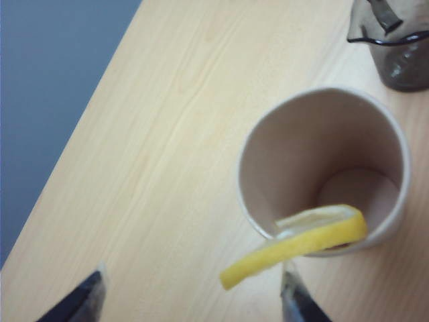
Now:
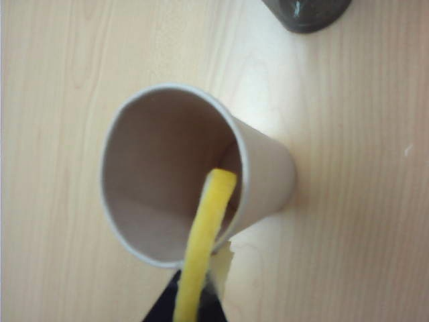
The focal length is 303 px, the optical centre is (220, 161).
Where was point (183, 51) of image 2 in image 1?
[282, 83]
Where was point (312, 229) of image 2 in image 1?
[363, 265]
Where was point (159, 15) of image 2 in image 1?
[270, 50]
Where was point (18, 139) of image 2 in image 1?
[116, 120]
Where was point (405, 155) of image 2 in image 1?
out of view
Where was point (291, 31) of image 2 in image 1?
[388, 87]
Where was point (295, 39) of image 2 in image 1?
[391, 94]
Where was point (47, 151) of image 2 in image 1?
[137, 136]
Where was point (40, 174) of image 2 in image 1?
[124, 153]
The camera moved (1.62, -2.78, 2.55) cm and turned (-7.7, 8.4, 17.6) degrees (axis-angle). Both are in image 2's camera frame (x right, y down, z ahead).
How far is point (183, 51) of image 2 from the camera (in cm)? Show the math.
In image 1: (282, 83)
Lens distortion: small
Corrected for the turn = (282, 83) rotated by (7.7, -8.4, -17.6) degrees = (206, 31)
Shift in x = 206 − 183 = 23 px
Pixels from centre = 206 − 220 = -14 px
Depth = (focal length × move right − pixels from centre × move ahead) / shift = (303 × 1.62 − (-14) × 2.55) / 23 = (490.86 − (-35.7)) / 23 = 526.56 / 23 = 22.9 cm
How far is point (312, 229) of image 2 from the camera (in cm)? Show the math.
In image 1: (363, 265)
Lens distortion: small
Corrected for the turn = (363, 265) rotated by (7.7, -8.4, -17.6) degrees = (326, 180)
Shift in y = 180 − 229 = -49 px
Pixels from centre = 180 − 161 = 19 px
Depth = (focal length × move down − pixels from centre × move ahead) / shift = (303 × (-2.78) − 19 × 2.55) / (-49) = (-842.34 − 48.45) / (-49) = -890.79 / (-49) = 18.2 cm
